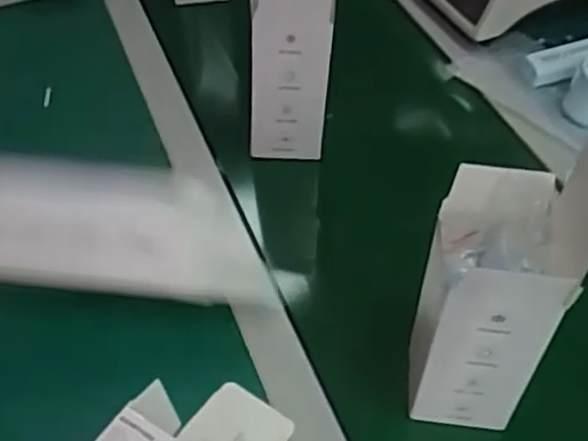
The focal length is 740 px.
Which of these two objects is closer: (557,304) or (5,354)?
(557,304)

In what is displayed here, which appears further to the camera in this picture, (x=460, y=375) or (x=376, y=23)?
(x=376, y=23)

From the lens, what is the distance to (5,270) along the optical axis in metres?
0.560

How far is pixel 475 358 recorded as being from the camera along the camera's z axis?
500 mm

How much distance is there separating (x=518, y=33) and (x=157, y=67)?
17.02 inches

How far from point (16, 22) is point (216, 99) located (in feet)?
0.993

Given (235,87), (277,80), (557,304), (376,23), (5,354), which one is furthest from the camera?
(376,23)

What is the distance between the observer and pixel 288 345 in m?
0.590

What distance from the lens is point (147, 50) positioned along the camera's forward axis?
2.897 ft

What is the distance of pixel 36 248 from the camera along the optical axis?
0.556 meters

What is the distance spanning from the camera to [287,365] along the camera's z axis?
1.954 ft

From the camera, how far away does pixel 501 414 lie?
1.794ft

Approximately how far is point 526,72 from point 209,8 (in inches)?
15.76

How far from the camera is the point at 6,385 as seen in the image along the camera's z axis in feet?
1.955

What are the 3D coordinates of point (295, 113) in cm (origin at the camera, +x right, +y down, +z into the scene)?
(0.0, -10.3, 71.7)

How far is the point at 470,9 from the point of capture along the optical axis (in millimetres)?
873

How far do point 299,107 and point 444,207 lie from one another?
0.826 ft

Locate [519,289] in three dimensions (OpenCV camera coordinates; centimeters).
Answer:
(12.9, 4.0, 43.4)

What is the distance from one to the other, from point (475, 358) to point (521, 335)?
0.131 feet

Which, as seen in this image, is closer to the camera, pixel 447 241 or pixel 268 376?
pixel 447 241

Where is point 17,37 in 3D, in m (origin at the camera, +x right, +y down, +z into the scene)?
(-0.367, -0.243, 0.958)

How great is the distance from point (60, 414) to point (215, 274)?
0.177m

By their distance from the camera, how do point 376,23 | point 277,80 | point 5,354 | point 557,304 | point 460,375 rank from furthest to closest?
1. point 376,23
2. point 277,80
3. point 5,354
4. point 460,375
5. point 557,304
